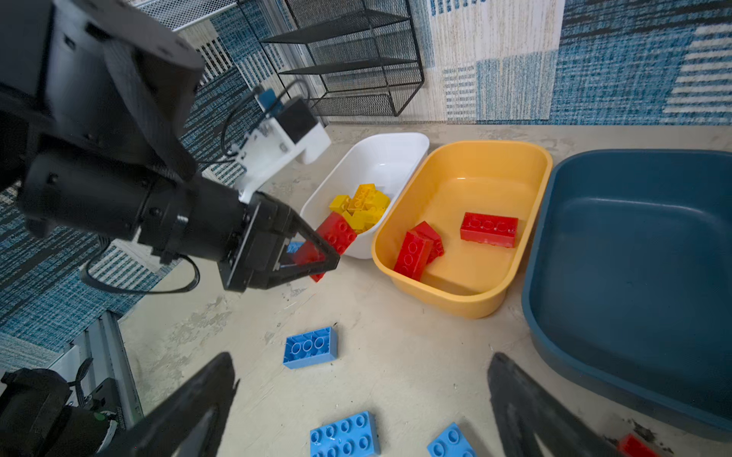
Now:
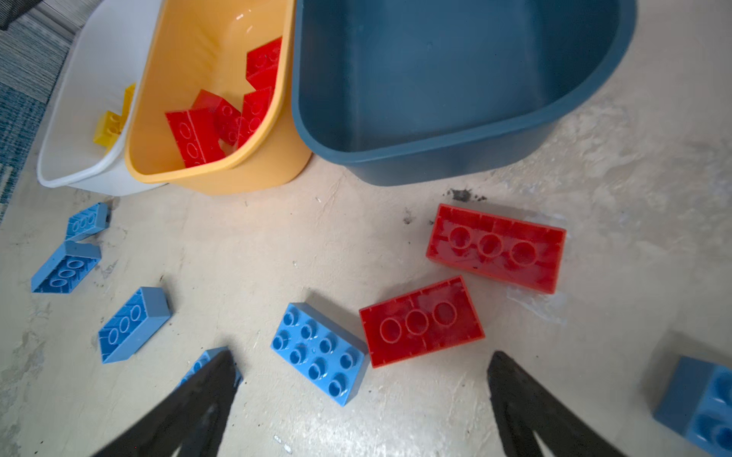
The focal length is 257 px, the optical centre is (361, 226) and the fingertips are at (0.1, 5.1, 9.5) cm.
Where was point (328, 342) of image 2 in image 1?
out of view
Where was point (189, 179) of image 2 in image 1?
[413, 287]
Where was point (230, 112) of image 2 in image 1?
[439, 246]
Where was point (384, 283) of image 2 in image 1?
out of view
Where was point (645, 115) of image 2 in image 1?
out of view
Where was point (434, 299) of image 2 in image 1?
out of view
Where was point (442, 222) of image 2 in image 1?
[626, 451]
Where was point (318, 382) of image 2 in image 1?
out of view
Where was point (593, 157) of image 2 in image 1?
out of view
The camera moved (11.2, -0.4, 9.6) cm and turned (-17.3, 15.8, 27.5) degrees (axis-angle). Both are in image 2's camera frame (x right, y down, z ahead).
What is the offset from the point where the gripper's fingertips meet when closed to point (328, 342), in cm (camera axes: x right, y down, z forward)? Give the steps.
Match in image 1: out of view, so can't triangulate
Depth ≈ 16.7 cm
Right of the camera ≈ -2.2 cm
Down from the camera ≈ 7.0 cm
Offset = (right, down, depth) - fingertips = (-2.2, 7.0, 16.7) - (0.1, 5.1, 9.5) = (-2.3, 1.9, 7.2) cm
Is that point where the fingertips would close? no
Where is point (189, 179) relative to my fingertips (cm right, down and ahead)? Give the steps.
Match in image 1: (413, 287)
Lens distortion: small
With the camera's turn undone = (413, 287) rotated by (17.3, -15.8, -27.5) degrees = (347, 197)
Disparity in x = 347 - 189 = 158 px
Pixels from centre = 347 - 361 = -14 px
Depth = (focal length * move right - pixels from centre * move ahead) / disparity = (257 * 11.2 - (-14) * 9.6) / 158 = (2878.4 - (-134.4)) / 158 = 3012.8 / 158 = 19.1 cm
Right of the camera ≈ -12.8 cm
Down from the camera ≈ -3.2 cm
Offset = (right, down, depth) - fingertips = (-12.8, -3.2, 19.1) - (0.1, 5.1, 9.5) = (-12.9, -8.3, 9.6) cm
Is that point where the fingertips would close? no
